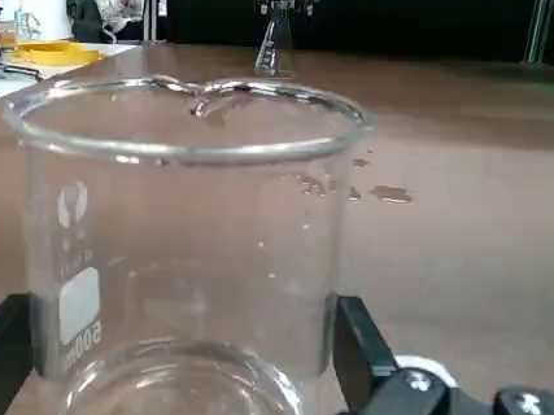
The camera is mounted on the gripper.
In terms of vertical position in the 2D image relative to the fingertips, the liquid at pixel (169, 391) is further down.
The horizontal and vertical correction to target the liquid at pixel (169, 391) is 0.6 cm to the left and 3.0 cm down.
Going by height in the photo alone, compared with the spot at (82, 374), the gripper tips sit higher.
